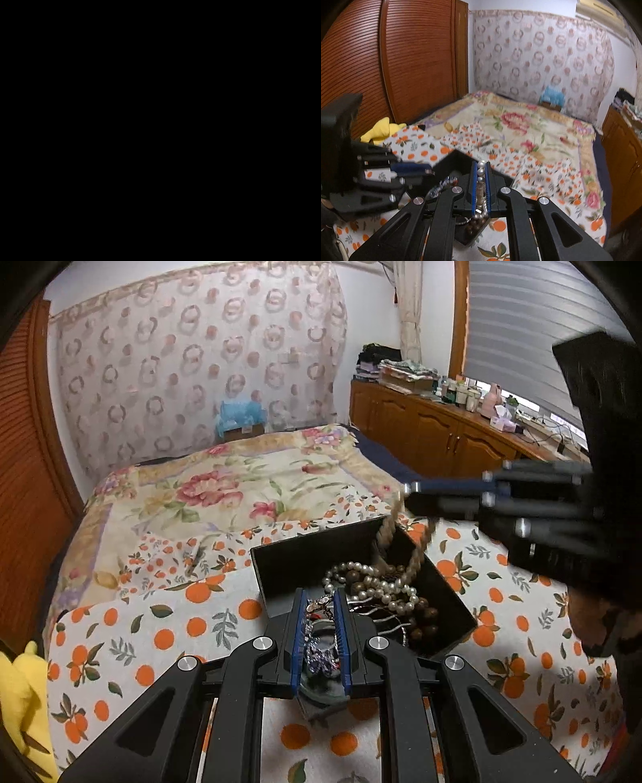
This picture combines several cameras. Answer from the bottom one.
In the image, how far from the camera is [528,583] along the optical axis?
229 millimetres

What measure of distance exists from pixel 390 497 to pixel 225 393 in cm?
151.2

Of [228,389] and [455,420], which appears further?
[228,389]

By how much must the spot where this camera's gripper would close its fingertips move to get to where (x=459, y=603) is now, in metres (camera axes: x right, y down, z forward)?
(0.101, 0.015, 0.022)

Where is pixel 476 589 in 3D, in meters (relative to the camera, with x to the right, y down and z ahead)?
(0.170, 0.061, 0.226)

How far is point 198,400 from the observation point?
1.47 m

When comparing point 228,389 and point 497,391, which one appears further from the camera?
point 228,389

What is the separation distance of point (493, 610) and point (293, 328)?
2.05 meters

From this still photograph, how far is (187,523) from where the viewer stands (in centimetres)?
72.2

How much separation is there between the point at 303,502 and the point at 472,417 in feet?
3.78

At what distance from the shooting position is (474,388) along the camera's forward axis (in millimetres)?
1258

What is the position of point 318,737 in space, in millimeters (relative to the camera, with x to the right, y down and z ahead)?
(-1, 143, 130)

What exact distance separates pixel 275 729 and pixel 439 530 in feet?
0.94

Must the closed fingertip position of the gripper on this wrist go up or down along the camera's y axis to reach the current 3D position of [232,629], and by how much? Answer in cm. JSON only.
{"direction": "down", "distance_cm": 4.6}

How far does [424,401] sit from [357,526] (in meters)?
1.51

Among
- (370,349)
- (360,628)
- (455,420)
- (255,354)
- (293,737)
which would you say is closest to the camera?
(360,628)

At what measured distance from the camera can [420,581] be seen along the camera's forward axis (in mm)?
194

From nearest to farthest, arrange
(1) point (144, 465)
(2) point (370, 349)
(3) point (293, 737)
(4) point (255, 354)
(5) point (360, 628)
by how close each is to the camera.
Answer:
(5) point (360, 628) < (3) point (293, 737) < (1) point (144, 465) < (4) point (255, 354) < (2) point (370, 349)

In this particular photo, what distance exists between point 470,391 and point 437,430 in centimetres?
42.8

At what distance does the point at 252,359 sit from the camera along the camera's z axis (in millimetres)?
1456

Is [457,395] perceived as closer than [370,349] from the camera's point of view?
Yes

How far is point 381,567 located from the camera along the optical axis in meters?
0.21

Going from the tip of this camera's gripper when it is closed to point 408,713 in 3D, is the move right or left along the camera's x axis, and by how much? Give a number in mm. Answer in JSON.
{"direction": "right", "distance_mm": 23}

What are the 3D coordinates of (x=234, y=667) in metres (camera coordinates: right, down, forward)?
(-0.027, 0.041, 0.065)

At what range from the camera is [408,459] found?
5.322 feet

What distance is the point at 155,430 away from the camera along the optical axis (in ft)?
4.69

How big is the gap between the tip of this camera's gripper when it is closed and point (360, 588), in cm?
8.0
